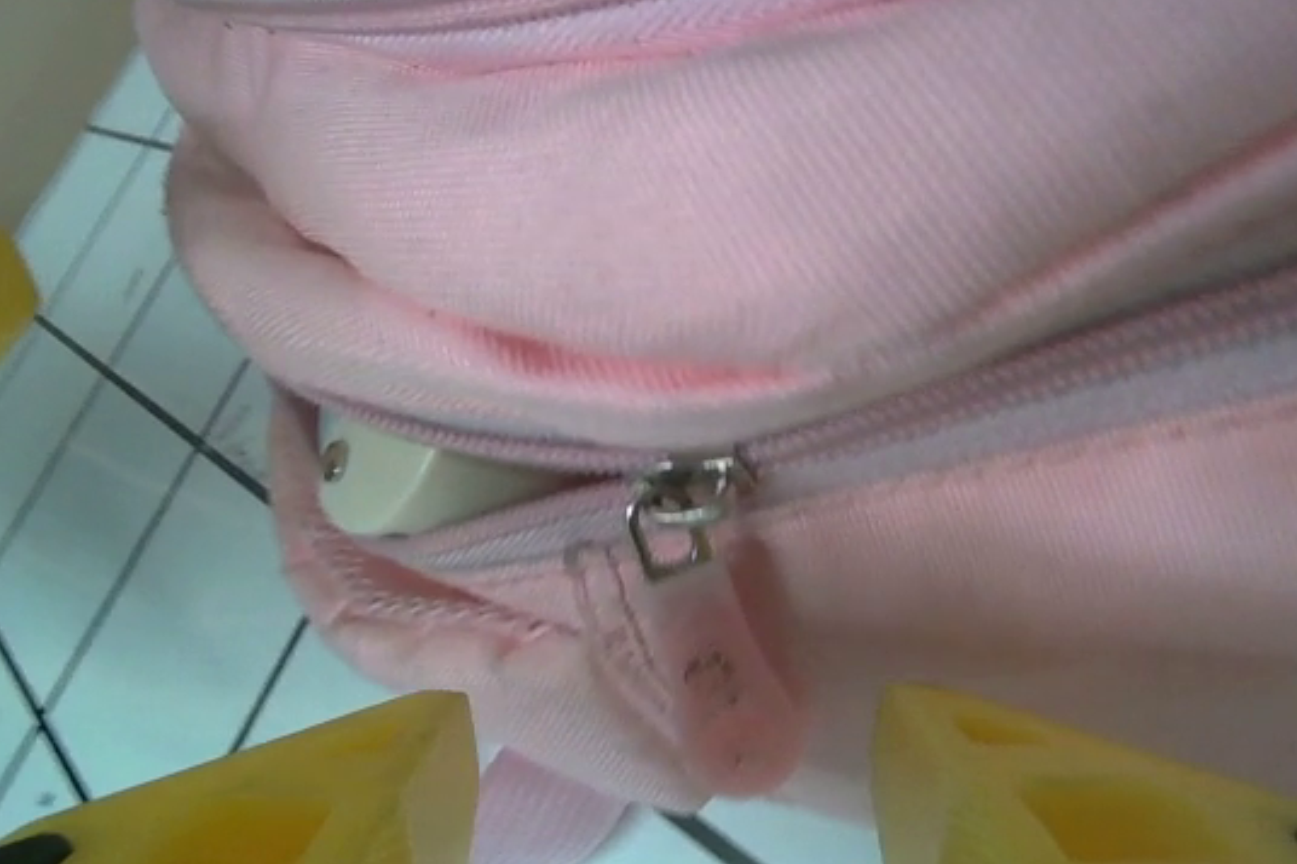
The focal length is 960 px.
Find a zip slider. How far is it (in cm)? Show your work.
Location: (715, 654)
Opposite edges: (679, 460), (749, 794)
Apparent size = √((749 - 679)² + (794 - 460)²) = 341 px
Actual size ≈ 3.7 cm
Distance = focal length · actual size / apparent size = 960 · 3.7 / 341 = 10.4 cm
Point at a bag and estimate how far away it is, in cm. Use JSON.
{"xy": [898, 187], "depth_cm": 7.8}
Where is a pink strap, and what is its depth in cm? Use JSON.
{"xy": [543, 824], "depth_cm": 17.3}
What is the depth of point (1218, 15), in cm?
7.1
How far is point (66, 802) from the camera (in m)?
0.278
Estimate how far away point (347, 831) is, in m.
0.065
